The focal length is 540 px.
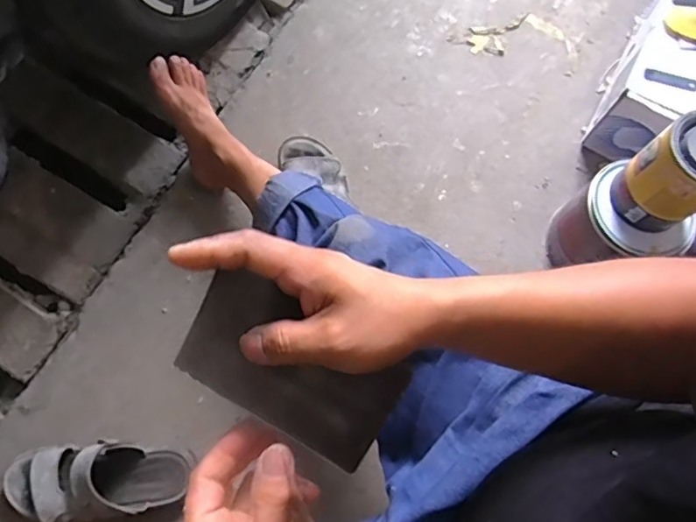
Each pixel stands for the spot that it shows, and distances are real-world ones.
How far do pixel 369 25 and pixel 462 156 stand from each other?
1.053 feet

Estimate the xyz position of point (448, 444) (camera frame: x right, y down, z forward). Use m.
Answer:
(0.090, 0.163, 0.481)

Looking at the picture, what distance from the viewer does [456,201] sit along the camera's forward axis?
3.113 feet

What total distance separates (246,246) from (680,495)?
0.234m

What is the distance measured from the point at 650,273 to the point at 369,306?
0.178 m

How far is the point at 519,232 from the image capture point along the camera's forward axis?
36.77 inches

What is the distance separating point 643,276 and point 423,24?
86.7 centimetres

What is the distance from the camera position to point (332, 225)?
69.8 cm

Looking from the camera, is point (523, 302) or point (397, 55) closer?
point (523, 302)

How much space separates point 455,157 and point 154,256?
0.555 metres

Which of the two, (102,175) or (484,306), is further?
(102,175)

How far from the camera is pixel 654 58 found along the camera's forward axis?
857 mm

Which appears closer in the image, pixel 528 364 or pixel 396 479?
pixel 528 364

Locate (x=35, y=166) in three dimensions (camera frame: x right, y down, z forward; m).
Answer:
(-0.562, -0.169, 0.972)

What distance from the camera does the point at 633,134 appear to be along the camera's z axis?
2.931 feet

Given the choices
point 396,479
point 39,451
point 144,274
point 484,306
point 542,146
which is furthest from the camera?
point 542,146

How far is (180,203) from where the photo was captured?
0.919m

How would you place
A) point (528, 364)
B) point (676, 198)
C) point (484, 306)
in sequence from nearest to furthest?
point (484, 306) < point (528, 364) < point (676, 198)

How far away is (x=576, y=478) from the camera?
1.023ft

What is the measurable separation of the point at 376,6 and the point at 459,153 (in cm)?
34.3

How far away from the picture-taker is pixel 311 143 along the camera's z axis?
0.926m

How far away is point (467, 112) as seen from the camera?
1008 millimetres

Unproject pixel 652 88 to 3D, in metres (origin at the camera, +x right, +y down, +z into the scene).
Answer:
(0.474, -0.267, 0.839)
